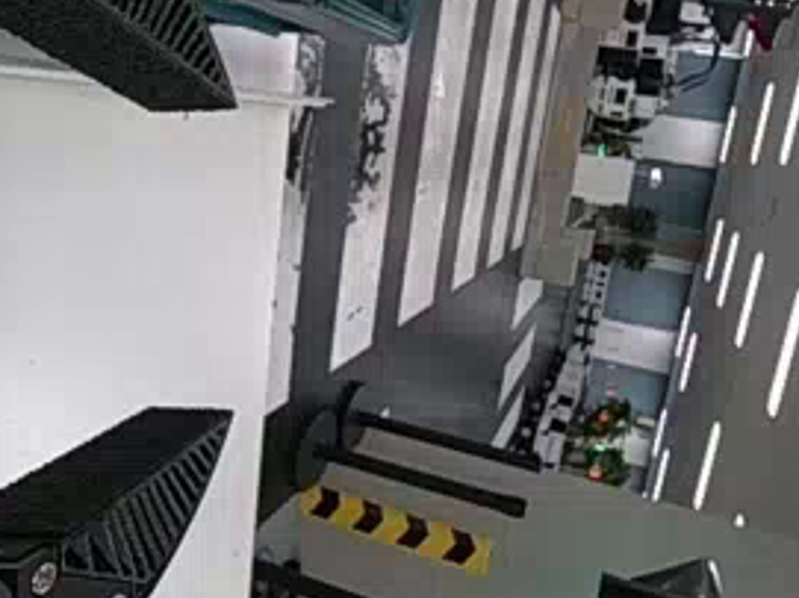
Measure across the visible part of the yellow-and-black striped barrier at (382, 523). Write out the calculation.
Actual size ≈ 77.4 cm
Opposite edges: (302, 496), (486, 558)
Size in the image = sqrt((486 - 302)^2 + (558 - 496)^2) = 194 px
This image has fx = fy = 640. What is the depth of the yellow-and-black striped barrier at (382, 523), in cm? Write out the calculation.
Depth = focal length * actual size / size in the image = 640 * 77.4 / 194 = 255.3 cm
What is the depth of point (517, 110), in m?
5.024
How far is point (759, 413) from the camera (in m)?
6.505
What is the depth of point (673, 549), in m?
2.591
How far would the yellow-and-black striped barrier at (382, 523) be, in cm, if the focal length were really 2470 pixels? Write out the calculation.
Depth = focal length * actual size / size in the image = 2470 * 77.4 / 194 = 985.5 cm
